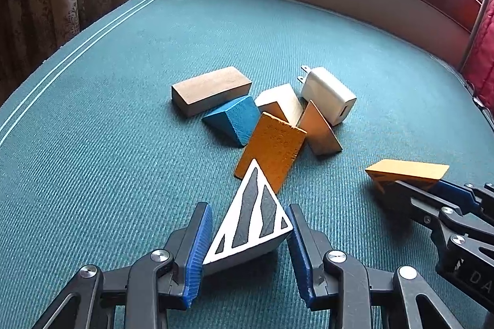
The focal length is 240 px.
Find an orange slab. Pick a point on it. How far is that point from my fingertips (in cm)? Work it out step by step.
Where the fingertips would meet: at (245, 209), depth ≈ 13.1 cm
Orange slab: at (276, 143), depth ≈ 14.5 cm
Forward = object depth − fingertip depth = 14.5 − 13.1 = 1.4 cm
Right of the fingertips ≈ 1.8 cm
Down from the fingertips ≈ -3.7 cm
Straight-line distance = √(forward² + right² + down²) = √(1.4² + 1.8² + (-3.7)²) = 4.3 cm
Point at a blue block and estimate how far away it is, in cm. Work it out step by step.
Pixel: (236, 118)
Opposite edges: (223, 132), (247, 95)
Apparent size = √((247 − 223)² + (132 − 95)²) = 44 px
True size ≈ 3.2 cm
Depth = focal length × true size ÷ apparent size = 240 × 3.2 ÷ 44 = 17.5 cm
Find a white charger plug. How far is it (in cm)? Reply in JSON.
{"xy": [330, 96], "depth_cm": 18.5}
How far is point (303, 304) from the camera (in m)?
0.104
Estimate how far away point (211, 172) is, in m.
0.149
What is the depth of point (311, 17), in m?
0.396
